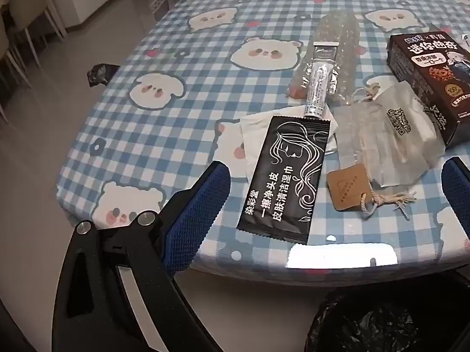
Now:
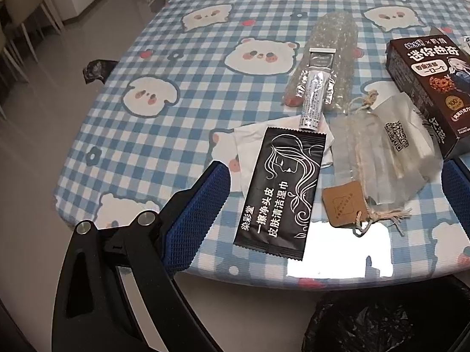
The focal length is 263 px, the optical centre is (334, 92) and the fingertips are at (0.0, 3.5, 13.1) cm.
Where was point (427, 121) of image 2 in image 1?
[428, 109]
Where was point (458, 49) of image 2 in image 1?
[456, 44]
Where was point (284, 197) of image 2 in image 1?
[288, 181]
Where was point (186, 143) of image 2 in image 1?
[192, 133]
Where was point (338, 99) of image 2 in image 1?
[342, 90]
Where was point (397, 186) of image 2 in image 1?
[401, 168]
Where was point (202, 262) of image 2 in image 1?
[204, 248]
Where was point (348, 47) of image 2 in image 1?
[350, 43]
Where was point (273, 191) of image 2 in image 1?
[278, 176]
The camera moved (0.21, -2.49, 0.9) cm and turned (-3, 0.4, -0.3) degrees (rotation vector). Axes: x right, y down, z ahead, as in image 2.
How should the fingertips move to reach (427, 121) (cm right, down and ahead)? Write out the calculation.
Match in image 1: (428, 109)
Lens distortion: small
Without the rotation = (428, 109) rotated by (3, -0.4, 0.3) degrees = (426, 96)
Parallax in y = 96 - 121 = -25 px
Pixels from centre = 96 - 92 = 4 px
Depth = (focal length * move down - pixels from centre * move ahead) / parallax = (263 * (-2.49) - 4 * 0.9) / (-25) = (-654.87 - 3.6) / (-25) = -658.47 / (-25) = 26.3 cm
Right of the camera ~ 9.8 cm
Down from the camera ~ 3.1 cm
Offset = (right, down, depth) - fingertips = (9.8, 3.1, 26.3) - (0.0, 3.5, 13.1) = (9.8, -0.4, 13.2) cm
Between the fingers? no
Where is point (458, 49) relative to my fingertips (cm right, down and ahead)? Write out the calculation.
Match in image 1: (456, 44)
Lens distortion: noticeable, but triangulation still works here
Without the rotation = (456, 44) rotated by (3, -0.4, 0.3) degrees = (455, 30)
Parallax in y = 30 - 49 = -19 px
Pixels from centre = 30 - 92 = -62 px
Depth = (focal length * move down - pixels from centre * move ahead) / parallax = (263 * (-2.49) - (-62) * 0.9) / (-19) = (-654.87 - (-55.8)) / (-19) = -599.07 / (-19) = 31.5 cm
Right of the camera ~ 16.2 cm
Down from the camera ~ -5.6 cm
Offset = (right, down, depth) - fingertips = (16.2, -5.6, 31.5) - (0.0, 3.5, 13.1) = (16.2, -9.1, 18.4) cm
Between the fingers? no
